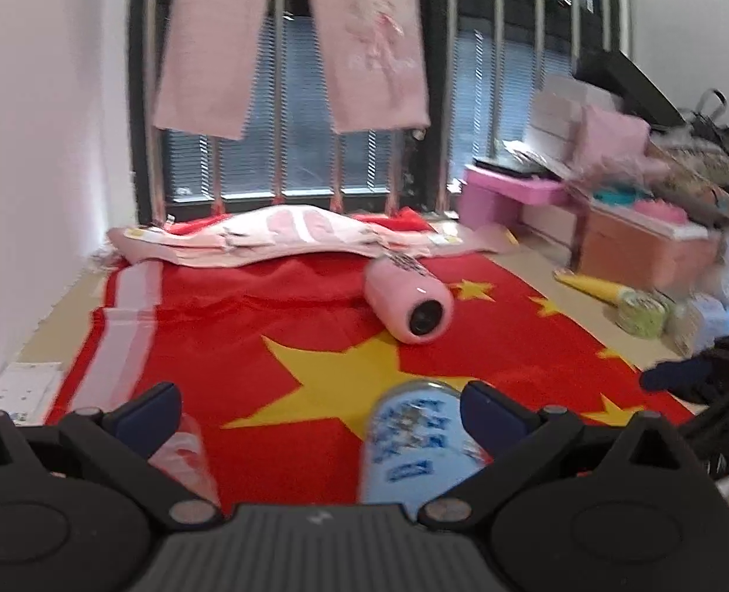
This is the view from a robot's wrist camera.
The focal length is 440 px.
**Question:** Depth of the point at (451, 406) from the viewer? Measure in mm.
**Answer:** 282 millimetres

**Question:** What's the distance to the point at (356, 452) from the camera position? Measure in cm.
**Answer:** 34.3 centimetres

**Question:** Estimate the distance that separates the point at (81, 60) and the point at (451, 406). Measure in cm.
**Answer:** 86.8 centimetres

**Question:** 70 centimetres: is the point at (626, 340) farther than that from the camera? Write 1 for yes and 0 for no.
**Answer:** 0

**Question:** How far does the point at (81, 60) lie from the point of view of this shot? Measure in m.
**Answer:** 0.623 metres

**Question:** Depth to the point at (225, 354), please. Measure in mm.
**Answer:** 466 millimetres

